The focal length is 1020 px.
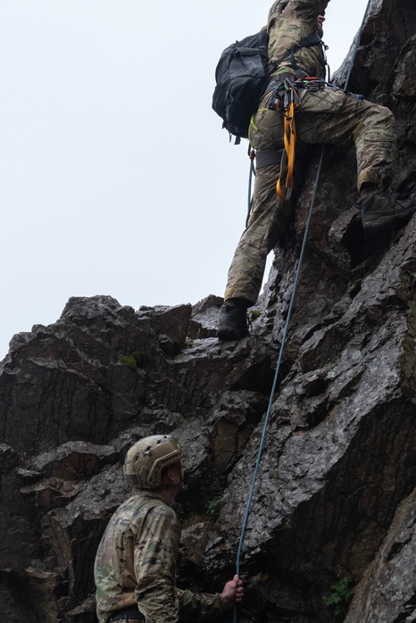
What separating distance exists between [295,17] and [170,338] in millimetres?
4262

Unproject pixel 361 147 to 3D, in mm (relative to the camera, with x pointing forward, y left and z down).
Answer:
(11398, -1685, -1786)

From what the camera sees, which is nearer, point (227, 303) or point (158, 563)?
point (158, 563)

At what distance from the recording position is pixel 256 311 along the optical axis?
41.2ft

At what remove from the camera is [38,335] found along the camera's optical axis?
446 inches

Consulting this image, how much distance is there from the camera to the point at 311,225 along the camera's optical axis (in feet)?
39.5

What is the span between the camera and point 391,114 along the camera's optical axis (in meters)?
11.6

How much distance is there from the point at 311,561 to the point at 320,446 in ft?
3.48

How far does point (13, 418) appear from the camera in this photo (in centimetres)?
1108

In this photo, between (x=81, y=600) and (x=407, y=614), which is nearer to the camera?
(x=407, y=614)

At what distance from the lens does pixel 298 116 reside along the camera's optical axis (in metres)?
12.1

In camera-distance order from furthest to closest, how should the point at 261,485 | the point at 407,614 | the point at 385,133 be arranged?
the point at 385,133 > the point at 261,485 > the point at 407,614

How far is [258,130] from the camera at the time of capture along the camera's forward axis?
12.3 meters

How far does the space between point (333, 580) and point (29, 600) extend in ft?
11.4

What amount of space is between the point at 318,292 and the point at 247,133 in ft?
8.21

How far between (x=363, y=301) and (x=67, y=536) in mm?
3811

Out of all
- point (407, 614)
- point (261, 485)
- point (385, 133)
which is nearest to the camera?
point (407, 614)

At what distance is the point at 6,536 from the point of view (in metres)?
10.6

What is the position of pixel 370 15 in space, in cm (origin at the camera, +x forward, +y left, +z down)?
(1267, -197, -354)

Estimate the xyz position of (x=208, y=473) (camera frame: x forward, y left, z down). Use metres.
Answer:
(10.33, 0.00, 1.64)

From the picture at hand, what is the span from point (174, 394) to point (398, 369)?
307cm

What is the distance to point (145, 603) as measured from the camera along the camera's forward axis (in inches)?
315

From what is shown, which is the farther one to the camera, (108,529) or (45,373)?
(45,373)
